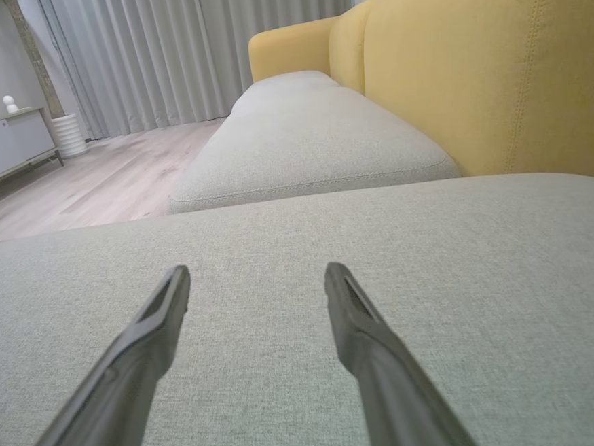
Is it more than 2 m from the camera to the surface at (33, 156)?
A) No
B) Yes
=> B) Yes
